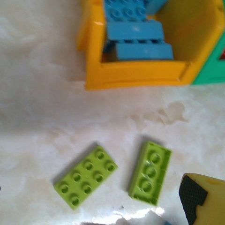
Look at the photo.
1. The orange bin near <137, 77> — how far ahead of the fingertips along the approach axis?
112 mm.
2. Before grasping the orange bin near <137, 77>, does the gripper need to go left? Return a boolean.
False
